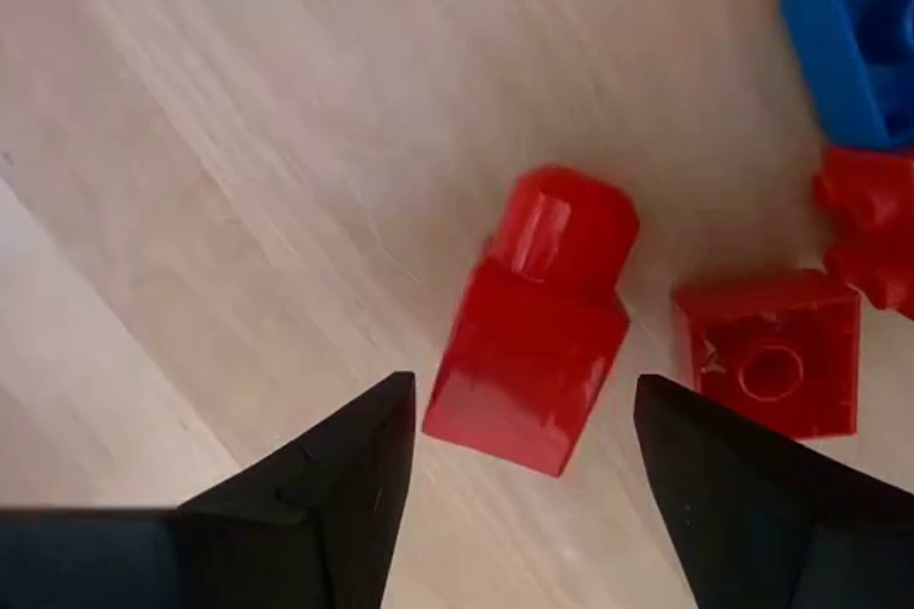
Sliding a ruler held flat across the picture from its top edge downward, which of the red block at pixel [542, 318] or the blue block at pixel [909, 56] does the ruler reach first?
the blue block
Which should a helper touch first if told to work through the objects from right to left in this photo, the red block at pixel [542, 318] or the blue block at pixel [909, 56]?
the blue block
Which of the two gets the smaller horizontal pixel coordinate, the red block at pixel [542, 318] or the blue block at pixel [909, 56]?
the red block
